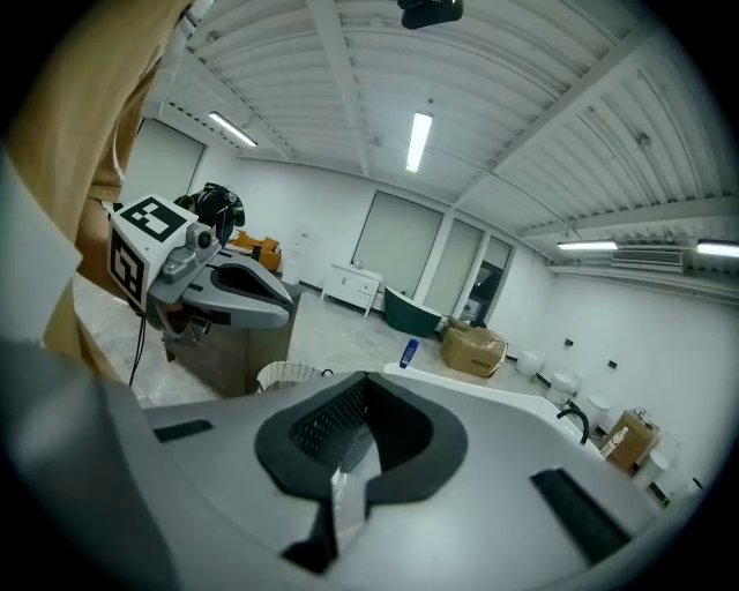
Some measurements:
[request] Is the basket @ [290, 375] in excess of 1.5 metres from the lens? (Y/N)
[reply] N
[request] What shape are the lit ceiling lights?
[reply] They are long, narrow rectangles.
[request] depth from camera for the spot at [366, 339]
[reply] 2.46 metres
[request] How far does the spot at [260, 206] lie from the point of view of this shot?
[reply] 3.85 metres
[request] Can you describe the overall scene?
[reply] This is a wide fisheye view of a large white room with a ridged ceiling and bright strip lights. A grey and black gripper fills the bottom of the view, and another similar device with black-and-white markers is on the left. Bathroom fixtures, including a green bathtub and a row of white fixtures, stand around the room along with a cardboard box.
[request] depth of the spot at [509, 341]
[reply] 3.50 metres
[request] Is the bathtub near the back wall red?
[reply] No, it's green.
